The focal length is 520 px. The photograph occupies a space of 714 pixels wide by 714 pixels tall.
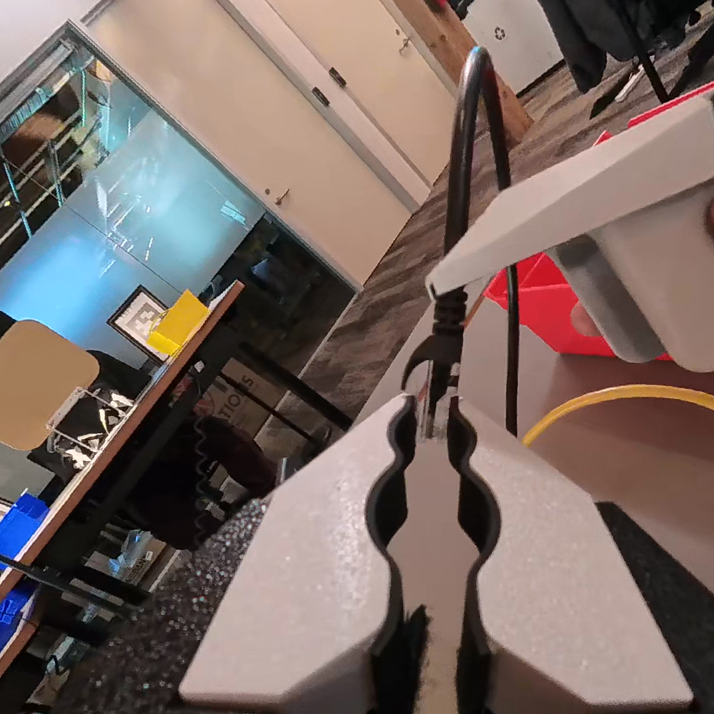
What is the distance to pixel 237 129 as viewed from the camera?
441.0 centimetres

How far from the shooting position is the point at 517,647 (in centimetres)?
6.1

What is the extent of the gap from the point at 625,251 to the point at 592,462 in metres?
0.319

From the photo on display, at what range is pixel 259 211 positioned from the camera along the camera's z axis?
14.583ft

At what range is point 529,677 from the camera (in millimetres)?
58

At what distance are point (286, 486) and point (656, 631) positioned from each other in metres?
0.067

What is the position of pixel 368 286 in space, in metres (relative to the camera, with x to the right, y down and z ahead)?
(0.146, -0.533, 4.595)

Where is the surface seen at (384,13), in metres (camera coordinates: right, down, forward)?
(0.316, -2.801, 5.047)

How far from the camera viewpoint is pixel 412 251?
4144 millimetres

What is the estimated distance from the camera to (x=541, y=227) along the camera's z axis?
0.118 metres

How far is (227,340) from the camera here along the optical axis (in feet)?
6.329

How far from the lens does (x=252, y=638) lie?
0.067m

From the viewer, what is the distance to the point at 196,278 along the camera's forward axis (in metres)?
4.182

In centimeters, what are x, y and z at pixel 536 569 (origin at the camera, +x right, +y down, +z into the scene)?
(2.8, 3.3, 7.3)
